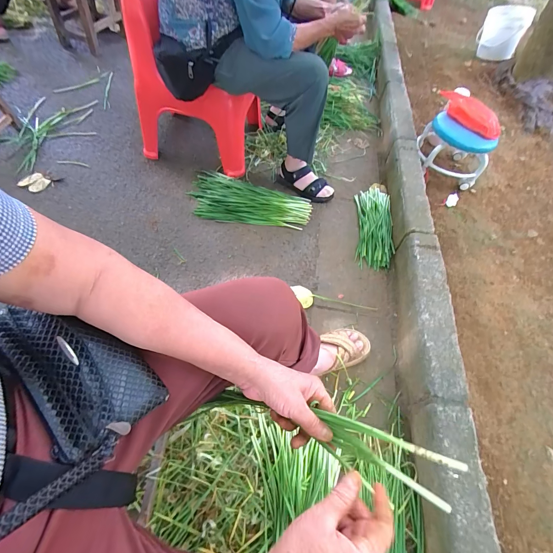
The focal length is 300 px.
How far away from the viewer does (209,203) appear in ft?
3.586

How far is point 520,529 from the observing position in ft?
2.116

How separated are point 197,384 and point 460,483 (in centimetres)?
56.3

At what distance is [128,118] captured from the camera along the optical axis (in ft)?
4.623

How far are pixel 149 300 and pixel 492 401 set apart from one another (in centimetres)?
88.9

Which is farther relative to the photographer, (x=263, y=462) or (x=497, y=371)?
(x=497, y=371)

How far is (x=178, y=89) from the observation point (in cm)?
95.9

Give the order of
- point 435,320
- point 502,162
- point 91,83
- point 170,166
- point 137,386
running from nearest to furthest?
point 137,386 < point 435,320 < point 170,166 < point 502,162 < point 91,83

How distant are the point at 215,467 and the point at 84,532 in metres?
0.363

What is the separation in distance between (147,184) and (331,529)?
3.890ft

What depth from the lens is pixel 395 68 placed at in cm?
152.4

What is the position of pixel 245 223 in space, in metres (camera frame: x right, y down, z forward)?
(-0.108, -0.183, 1.061)

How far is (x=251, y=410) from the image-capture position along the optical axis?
713mm

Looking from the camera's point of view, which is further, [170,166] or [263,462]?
[170,166]

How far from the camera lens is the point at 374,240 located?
1.036 m

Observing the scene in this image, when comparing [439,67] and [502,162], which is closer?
[502,162]

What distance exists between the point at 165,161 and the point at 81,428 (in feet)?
3.852

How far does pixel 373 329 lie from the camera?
2.862 ft

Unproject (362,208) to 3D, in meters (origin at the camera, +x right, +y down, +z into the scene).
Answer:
(0.313, -0.247, 1.123)

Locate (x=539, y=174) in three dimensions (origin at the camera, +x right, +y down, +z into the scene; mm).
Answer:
(1130, -436, 1324)

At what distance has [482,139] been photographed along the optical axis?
3.567 ft

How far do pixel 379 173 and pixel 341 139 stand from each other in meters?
0.234

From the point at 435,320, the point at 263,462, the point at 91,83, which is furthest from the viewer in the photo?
the point at 91,83
